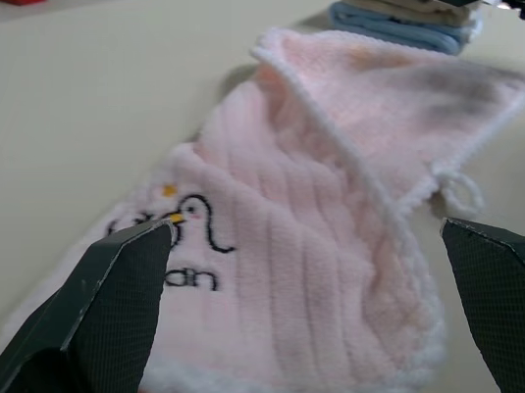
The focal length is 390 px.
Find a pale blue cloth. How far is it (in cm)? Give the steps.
Position in the image: (445, 39)
Edge pixels: (330, 20), (470, 37)
Apparent size = √((470 - 330)² + (37 - 20)²) = 141 px
Actual size ≈ 15.6 cm
Depth = focal length · actual size / apparent size = 390 · 15.6 / 141 = 43.1 cm
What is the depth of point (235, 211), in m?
0.165
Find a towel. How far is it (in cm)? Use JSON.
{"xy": [301, 317], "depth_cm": 14.2}
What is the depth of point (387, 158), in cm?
23.4
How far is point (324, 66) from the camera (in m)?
0.338
